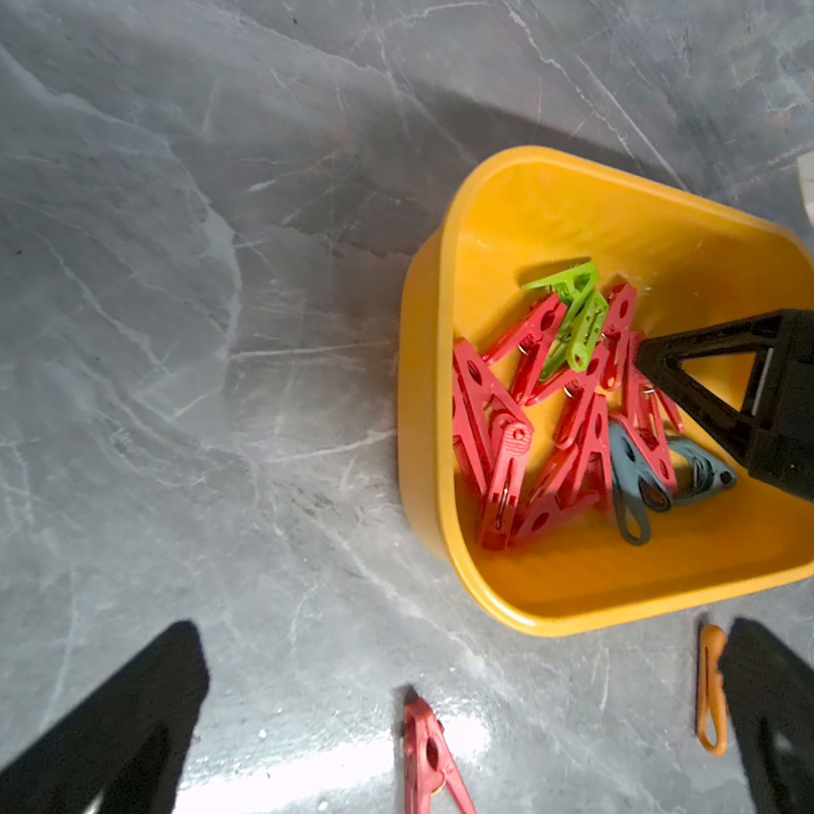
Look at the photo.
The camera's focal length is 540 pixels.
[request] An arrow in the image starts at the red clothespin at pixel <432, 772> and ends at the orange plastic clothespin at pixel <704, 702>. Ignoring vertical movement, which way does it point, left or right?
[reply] right
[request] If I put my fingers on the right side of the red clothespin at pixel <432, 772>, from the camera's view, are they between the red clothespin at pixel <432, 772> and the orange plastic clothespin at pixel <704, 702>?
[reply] yes
